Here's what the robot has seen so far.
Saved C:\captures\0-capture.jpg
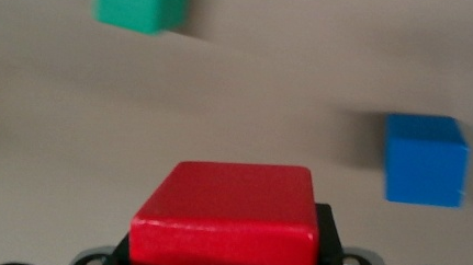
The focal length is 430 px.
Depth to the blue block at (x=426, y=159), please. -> about 11.3 inches
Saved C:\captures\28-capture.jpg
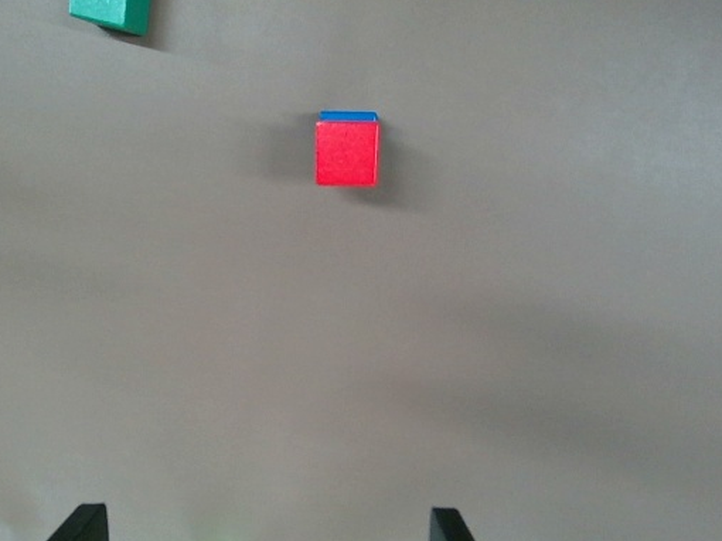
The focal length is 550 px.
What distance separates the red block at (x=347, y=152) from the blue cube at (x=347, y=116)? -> about 1.9 inches
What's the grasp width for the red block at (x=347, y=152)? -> about 1.9 inches
